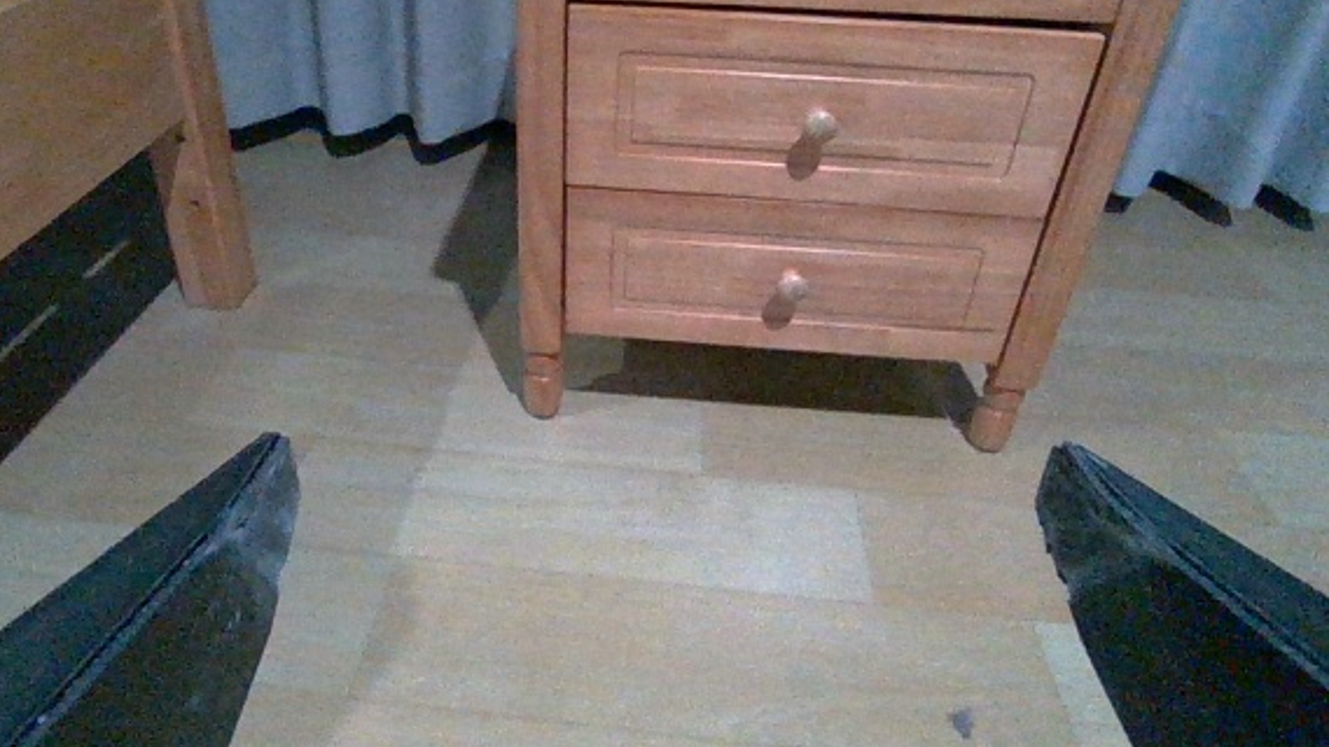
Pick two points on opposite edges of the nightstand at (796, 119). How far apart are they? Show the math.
Physical span ≈ 43.2 cm
Endpoints: (519, 99), (1127, 144)
Span in the image = √((1127 − 519)² + (144 − 99)²) = 610 px
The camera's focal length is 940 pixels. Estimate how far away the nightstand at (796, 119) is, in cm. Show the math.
Distance = focal length × physical span ÷ span in the image = 940 × 43.2 ÷ 610 = 66.6 cm
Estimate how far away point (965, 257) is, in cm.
71.4
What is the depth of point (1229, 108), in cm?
118.6
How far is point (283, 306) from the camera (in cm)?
107.5
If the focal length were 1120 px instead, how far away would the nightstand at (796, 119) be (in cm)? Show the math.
Distance = focal length × physical span ÷ span in the image = 1120 × 43.2 ÷ 610 = 79.3 cm
